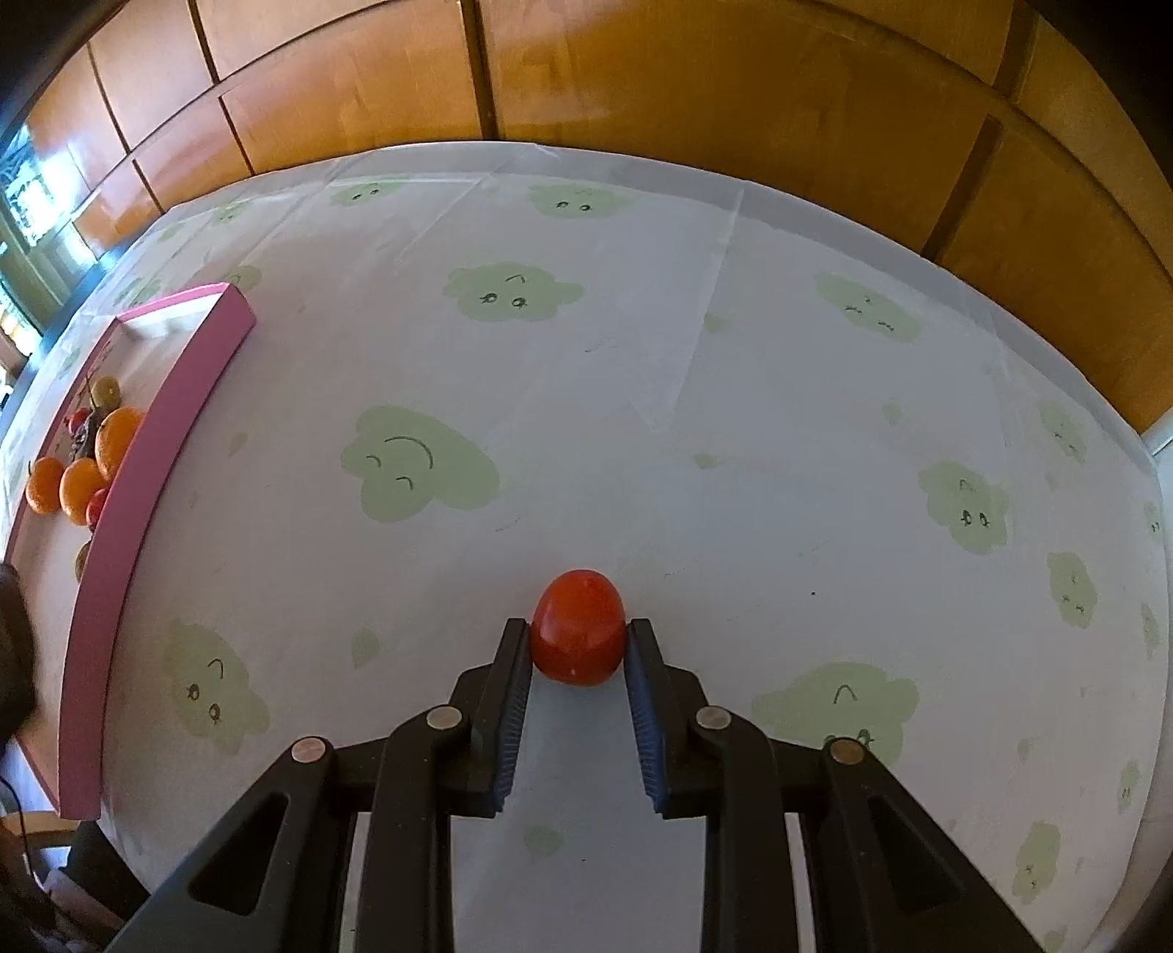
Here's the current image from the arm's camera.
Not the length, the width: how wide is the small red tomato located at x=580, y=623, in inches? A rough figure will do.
1 inch
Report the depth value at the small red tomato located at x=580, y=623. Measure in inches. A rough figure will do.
4 inches
